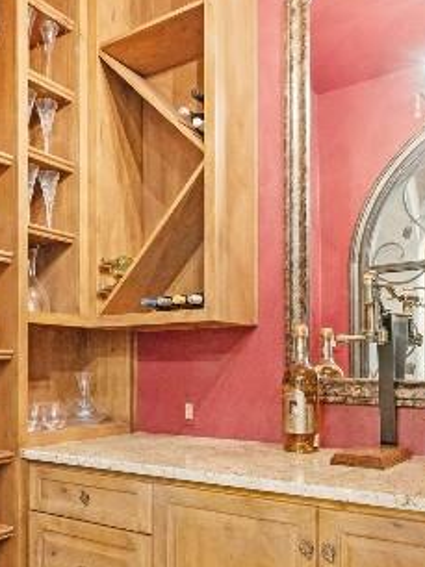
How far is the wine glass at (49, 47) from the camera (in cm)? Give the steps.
Edge pixels: (49, 18), (49, 77)
Physical size: about 24.4 cm
Apparent size = 77 - 18 = 59 px
Focal length: about 620 px
Depth = focal length * physical size / apparent size = 620 * 24.4 / 59 = 256.4 cm
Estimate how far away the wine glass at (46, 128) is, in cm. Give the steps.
Edge pixels: (46, 96), (46, 153)
Physical size: about 22.9 cm
Apparent size = 153 - 96 = 57 px
Depth = focal length * physical size / apparent size = 620 * 22.9 / 57 = 249.1 cm
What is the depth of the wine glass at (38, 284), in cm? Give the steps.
Edge pixels: (34, 246), (38, 312)
Physical size: about 28.3 cm
Apparent size = sqrt((38 - 34)^2 + (312 - 246)^2) = 66 px
Depth = focal length * physical size / apparent size = 620 * 28.3 / 66 = 265.8 cm
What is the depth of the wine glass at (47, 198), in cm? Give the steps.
Edge pixels: (53, 170), (45, 226)
Physical size: about 23.3 cm
Apparent size = sqrt((53 - 45)^2 + (226 - 170)^2) = 57 px
Depth = focal length * physical size / apparent size = 620 * 23.3 / 57 = 253.4 cm
